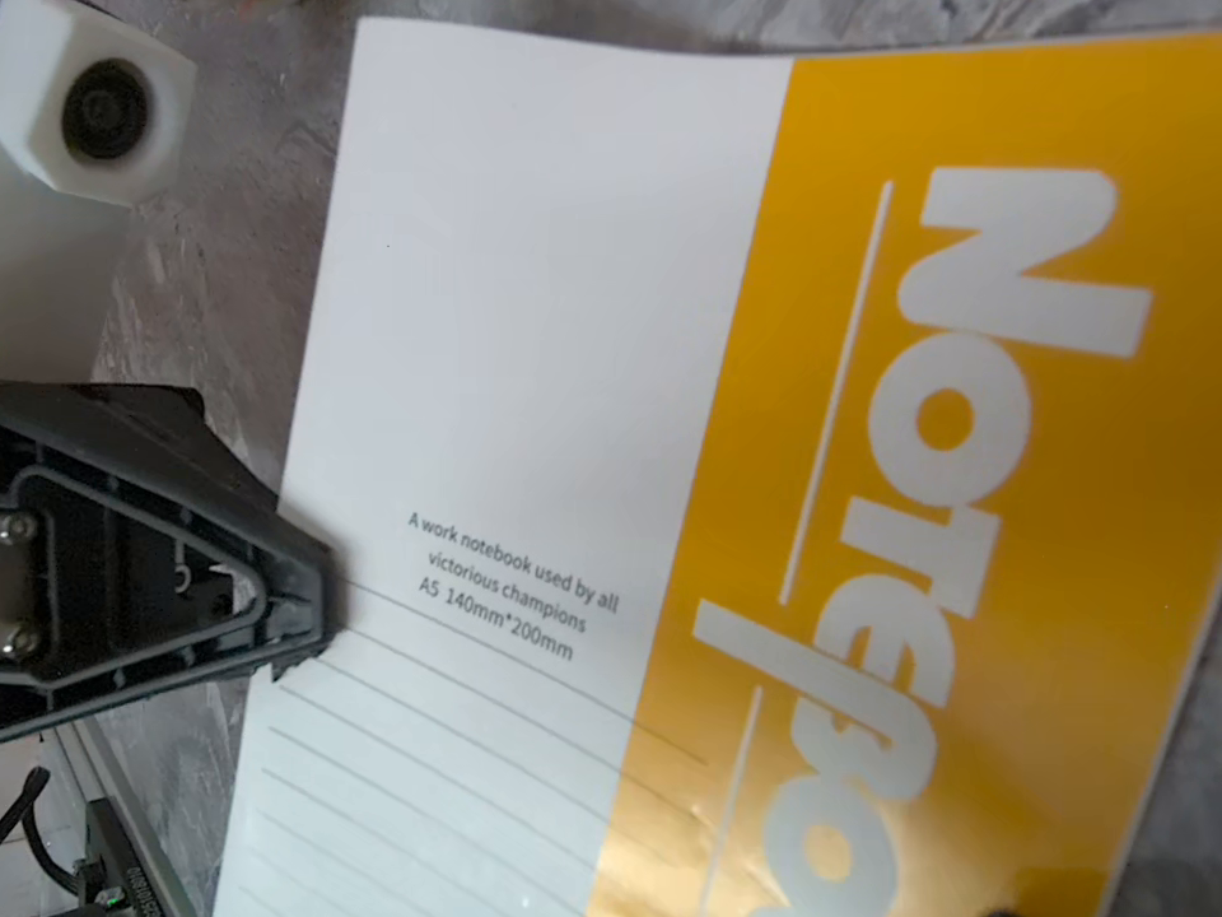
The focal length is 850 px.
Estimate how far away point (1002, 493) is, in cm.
9.8
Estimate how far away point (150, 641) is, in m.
0.16
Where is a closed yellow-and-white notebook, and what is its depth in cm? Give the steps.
Location: (716, 517)
Endpoints: (333, 542), (1185, 680)
Size in the image = √((1185 − 333)² + (680 − 542)²) = 863 px
Real size ≈ 12.7 cm
Depth = focal length × real size / size in the image = 850 × 12.7 / 863 = 12.5 cm
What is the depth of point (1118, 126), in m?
0.09
